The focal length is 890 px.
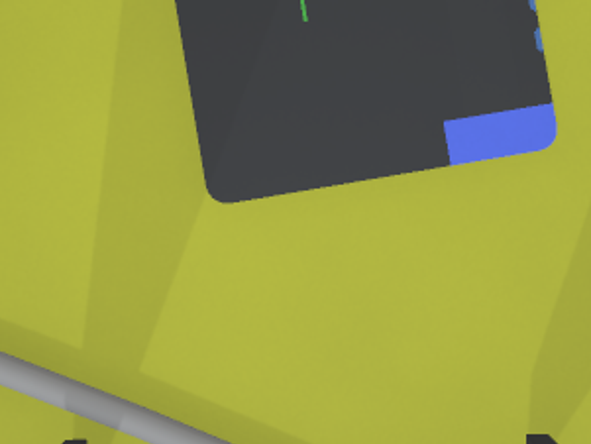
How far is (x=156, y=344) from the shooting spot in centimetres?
13.6

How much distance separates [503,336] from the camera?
0.139 metres

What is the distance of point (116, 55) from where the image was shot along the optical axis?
13.3 cm

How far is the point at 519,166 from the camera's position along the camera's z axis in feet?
0.449

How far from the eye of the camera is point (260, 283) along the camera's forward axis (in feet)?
0.447

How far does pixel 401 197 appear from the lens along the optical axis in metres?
0.136

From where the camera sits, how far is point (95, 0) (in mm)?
132

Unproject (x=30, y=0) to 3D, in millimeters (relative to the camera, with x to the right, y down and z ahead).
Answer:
(-40, -33, 131)

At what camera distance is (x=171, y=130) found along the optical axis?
13.4cm

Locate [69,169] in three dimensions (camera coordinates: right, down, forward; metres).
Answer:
(-0.034, -0.008, 0.134)

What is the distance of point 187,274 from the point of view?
0.445 feet
